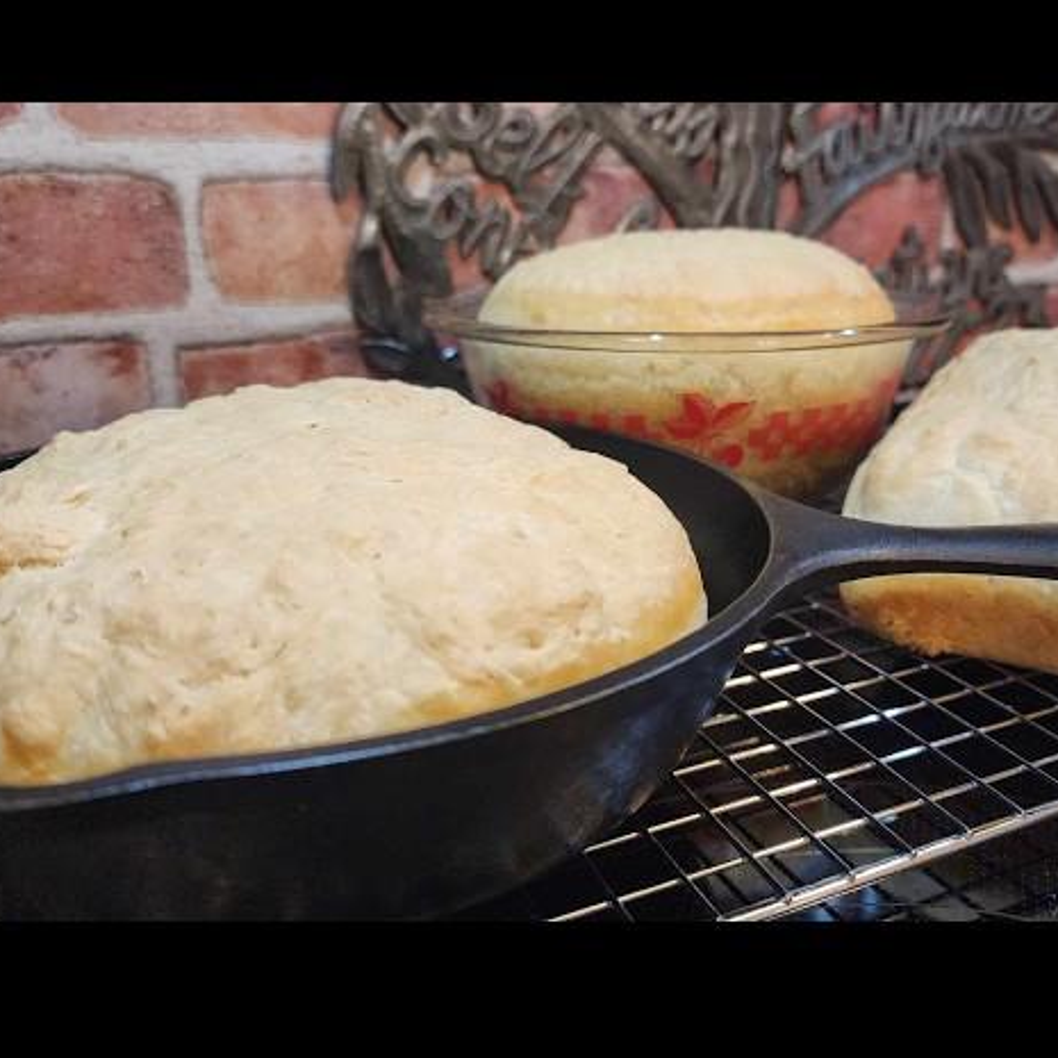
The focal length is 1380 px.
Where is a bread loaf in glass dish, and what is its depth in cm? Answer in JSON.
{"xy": [699, 346], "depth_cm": 53.8}
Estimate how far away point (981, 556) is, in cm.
42.1
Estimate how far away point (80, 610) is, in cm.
37.5
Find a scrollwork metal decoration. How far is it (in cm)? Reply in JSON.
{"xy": [692, 178], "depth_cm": 70.5}
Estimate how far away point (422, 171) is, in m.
0.645
